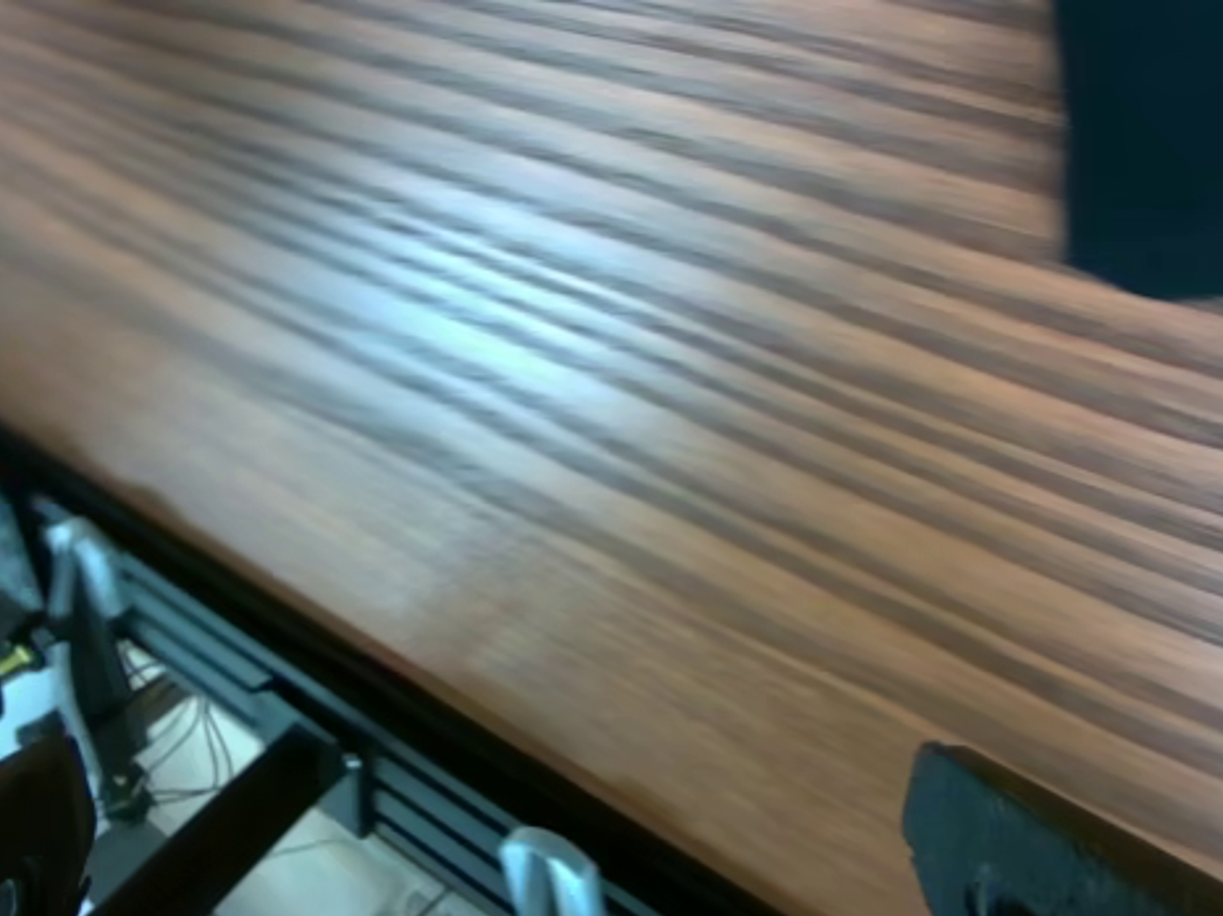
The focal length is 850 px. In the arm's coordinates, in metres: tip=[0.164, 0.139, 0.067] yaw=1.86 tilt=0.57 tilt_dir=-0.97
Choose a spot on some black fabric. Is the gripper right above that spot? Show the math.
Black fabric: at (1216, 82)
Where the gripper would land: (760, 444)
Error right in the picture ≈ 0.044 m
Error up in the picture ≈ 0.065 m
Picture right, in the arm's axes = (cos(yaw), sin(yaw)) = (cos(1.86), sin(1.86)) = (-0.285, 0.958)
Picture up, in the arm's axes = (-sin(yaw), cos(yaw)) = (-0.958, -0.285)
Move = error right · picture right + error up · picture up = 0.044 · (-0.285, 0.958) + 0.065 · (-0.958, -0.285) = (-0.075, 0.024) m
Goal = tip + move = (0.164, 0.139) + (-0.075, 0.024) = (0.089, 0.163) m
Distance to move = √((-0.075)² + 0.024²) = 0.079 m
Lined up (within 0.02 m)? 0.079 ≥ 0.02, so no
